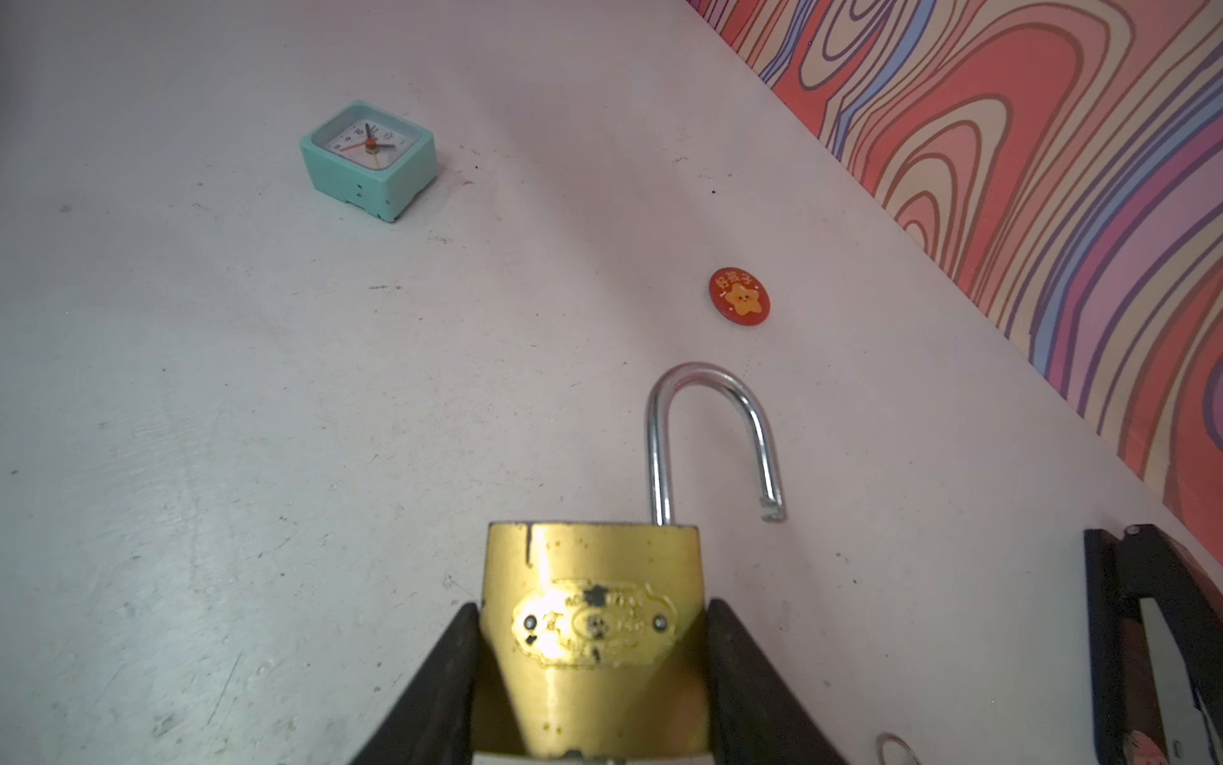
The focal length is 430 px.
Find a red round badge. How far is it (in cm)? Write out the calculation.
Position in the image: (736, 293)
Endpoints: (715, 272), (763, 320)
Apparent size = sqrt((763 - 715)^2 + (320 - 272)^2) = 68 px
Actual size: about 4.9 cm
Distance from the camera = focal length * actual size / apparent size = 430 * 4.9 / 68 = 31.0 cm
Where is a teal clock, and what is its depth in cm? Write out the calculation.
Position in the image: (371, 157)
Endpoints: (348, 202), (389, 113)
Apparent size = sqrt((389 - 348)^2 + (202 - 113)^2) = 98 px
Actual size: about 6.6 cm
Distance from the camera = focal length * actual size / apparent size = 430 * 6.6 / 98 = 29.0 cm
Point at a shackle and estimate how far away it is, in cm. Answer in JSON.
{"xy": [660, 458], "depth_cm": 11.1}
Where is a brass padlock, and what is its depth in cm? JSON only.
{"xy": [592, 686], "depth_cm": 7.8}
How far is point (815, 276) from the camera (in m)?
0.365
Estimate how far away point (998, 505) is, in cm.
29.3
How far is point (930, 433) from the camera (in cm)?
30.9
